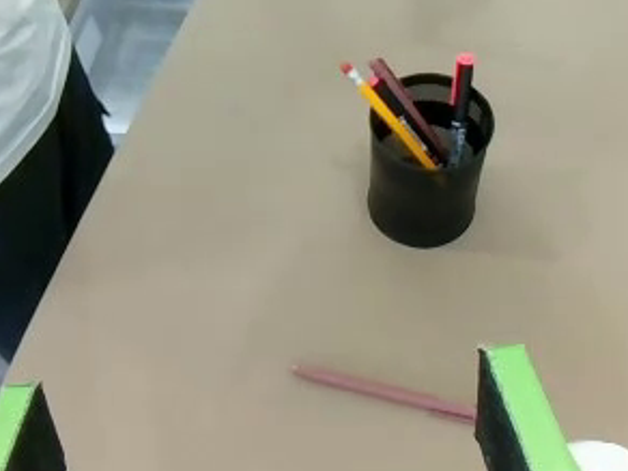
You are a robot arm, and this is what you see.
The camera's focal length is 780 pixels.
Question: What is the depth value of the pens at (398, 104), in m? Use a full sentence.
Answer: The depth of the pens at (398, 104) is 0.518 m.

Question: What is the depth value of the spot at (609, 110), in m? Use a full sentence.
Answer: The depth of the spot at (609, 110) is 0.630 m.

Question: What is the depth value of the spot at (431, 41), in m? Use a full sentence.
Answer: The depth of the spot at (431, 41) is 0.678 m.

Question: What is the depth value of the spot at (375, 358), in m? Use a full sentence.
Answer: The depth of the spot at (375, 358) is 0.533 m.

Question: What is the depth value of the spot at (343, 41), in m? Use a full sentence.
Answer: The depth of the spot at (343, 41) is 0.681 m.

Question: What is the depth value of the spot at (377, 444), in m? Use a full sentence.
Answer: The depth of the spot at (377, 444) is 0.501 m.

